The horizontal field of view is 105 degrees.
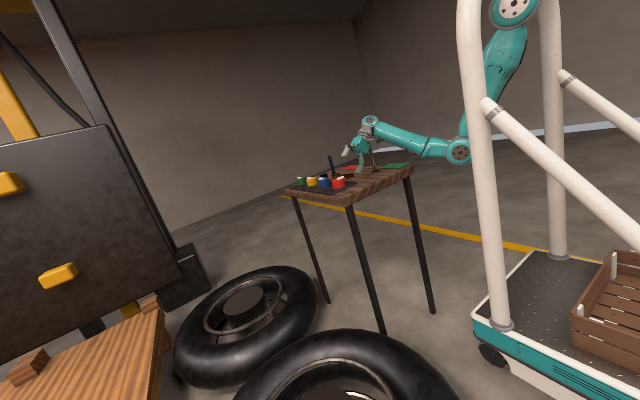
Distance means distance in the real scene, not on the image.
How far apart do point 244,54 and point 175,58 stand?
139.1cm

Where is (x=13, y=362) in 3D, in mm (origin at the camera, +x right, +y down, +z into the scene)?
(-2577, 1367, 2091)

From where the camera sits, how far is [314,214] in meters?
3.49

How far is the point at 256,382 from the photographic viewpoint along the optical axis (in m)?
1.01

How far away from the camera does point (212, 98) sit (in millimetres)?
5255

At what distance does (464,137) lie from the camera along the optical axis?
929 mm

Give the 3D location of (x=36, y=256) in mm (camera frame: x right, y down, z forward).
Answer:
(-1869, 372, 1639)

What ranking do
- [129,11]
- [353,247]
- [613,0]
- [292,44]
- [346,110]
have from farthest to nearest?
[346,110]
[292,44]
[129,11]
[613,0]
[353,247]

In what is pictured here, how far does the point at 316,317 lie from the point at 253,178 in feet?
15.48

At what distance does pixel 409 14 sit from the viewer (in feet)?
17.83

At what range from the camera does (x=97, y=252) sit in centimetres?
179.3

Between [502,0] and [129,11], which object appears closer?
[502,0]

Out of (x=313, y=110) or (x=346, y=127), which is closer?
(x=313, y=110)

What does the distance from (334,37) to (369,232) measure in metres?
6.17

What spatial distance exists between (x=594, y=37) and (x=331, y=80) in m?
4.83

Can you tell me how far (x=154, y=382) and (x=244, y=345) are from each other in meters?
0.45

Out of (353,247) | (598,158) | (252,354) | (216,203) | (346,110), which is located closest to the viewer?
(252,354)

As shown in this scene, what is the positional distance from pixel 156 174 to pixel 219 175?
116.0 cm

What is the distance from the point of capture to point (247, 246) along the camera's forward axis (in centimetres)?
306.5

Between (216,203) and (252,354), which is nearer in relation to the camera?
(252,354)

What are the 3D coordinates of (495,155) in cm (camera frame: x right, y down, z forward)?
(257.2, -65.2, 364.4)

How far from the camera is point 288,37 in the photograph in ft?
19.51

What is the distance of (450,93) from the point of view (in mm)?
5349
